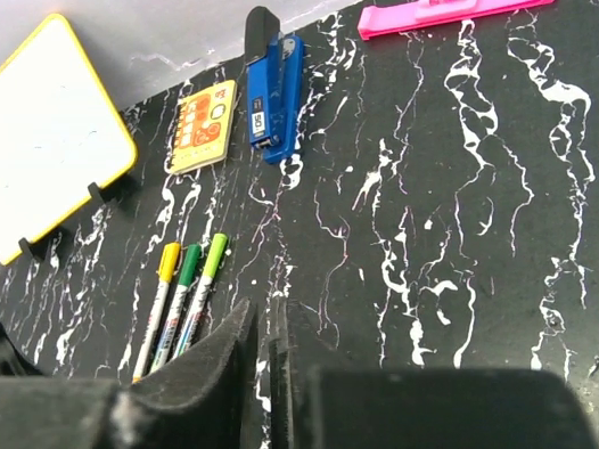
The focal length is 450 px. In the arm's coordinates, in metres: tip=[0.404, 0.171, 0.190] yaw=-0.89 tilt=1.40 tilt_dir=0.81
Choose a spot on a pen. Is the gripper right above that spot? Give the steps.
Pen: pixel (170, 255)
Spot straight below the gripper: (432, 386)
Error right in the picture ≈ -0.240 m
Error up in the picture ≈ 0.155 m
Picture right, in the arm's axes = (cos(yaw), sin(yaw)) = (cos(-0.89), sin(-0.89)) = (0.629, -0.777)
Picture up, in the arm's axes = (-sin(yaw), cos(yaw)) = (0.777, 0.629)
Move = error right × picture right + error up × picture up = -0.240 × (0.629, -0.777) + 0.155 × (0.777, 0.629) = (-0.031, 0.284) m
New position = tip + move = (0.404, 0.171) + (-0.031, 0.284) = (0.373, 0.455) m
Length of the move = √((-0.031)² + 0.284²) = 0.286 m
Lined up (within 0.02 m)? 0.286 ≥ 0.02, so no
